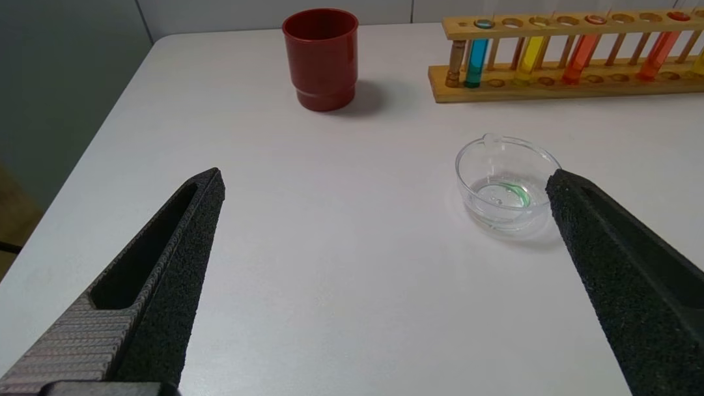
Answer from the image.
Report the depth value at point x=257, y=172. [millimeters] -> 421 millimeters
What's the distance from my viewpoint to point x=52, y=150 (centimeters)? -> 84.2 centimeters
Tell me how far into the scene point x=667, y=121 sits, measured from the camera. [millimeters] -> 456 millimeters
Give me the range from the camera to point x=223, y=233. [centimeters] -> 37.0 centimeters
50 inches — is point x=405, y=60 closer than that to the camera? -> Yes
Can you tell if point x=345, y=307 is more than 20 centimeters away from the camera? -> Yes
